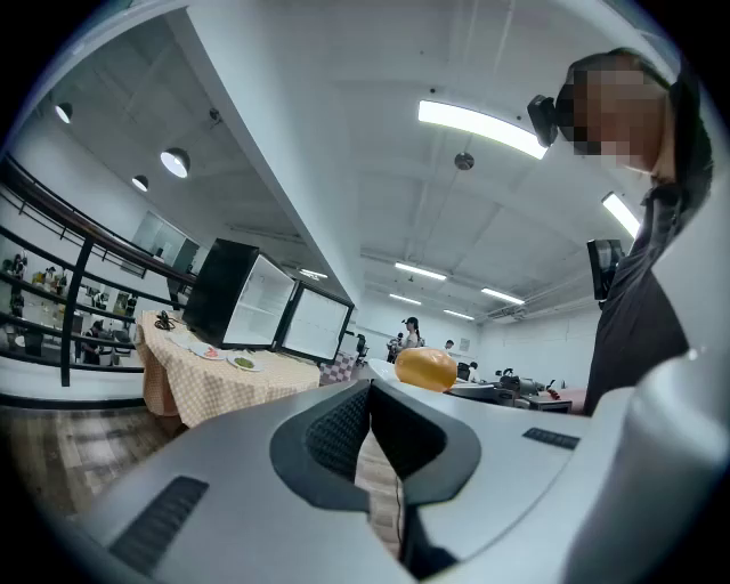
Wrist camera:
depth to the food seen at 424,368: 8.5 inches.
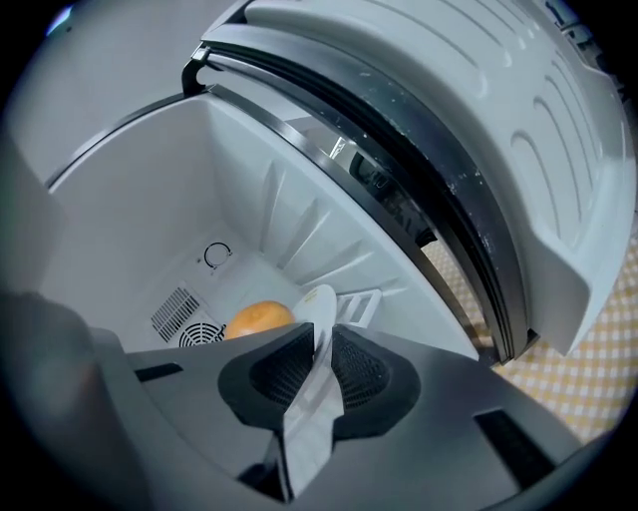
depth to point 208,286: 8.3 inches.
